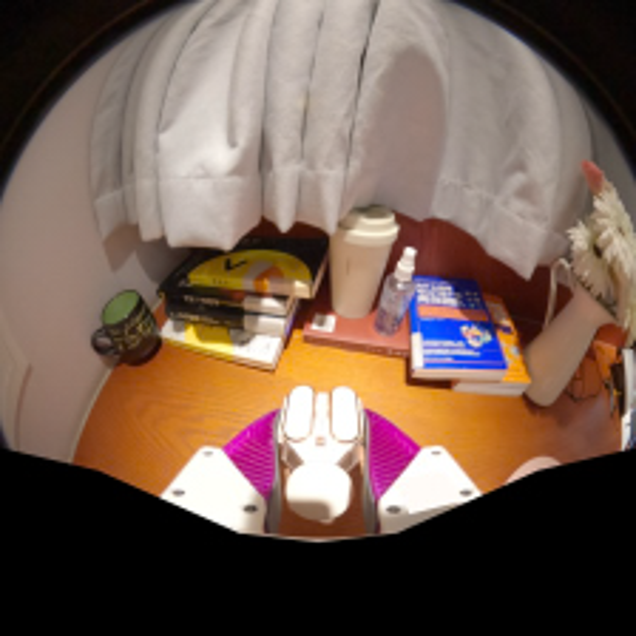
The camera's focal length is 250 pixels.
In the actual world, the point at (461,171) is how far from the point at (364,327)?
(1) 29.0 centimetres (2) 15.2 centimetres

(1)

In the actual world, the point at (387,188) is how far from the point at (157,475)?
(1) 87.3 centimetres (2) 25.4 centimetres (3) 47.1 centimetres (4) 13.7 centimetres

(3)

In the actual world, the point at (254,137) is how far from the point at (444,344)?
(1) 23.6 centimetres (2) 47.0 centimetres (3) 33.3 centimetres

(3)

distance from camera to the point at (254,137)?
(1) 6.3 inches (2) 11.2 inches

(1)

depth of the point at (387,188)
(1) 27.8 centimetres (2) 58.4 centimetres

(1)

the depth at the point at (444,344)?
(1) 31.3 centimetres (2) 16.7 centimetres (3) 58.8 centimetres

(1)

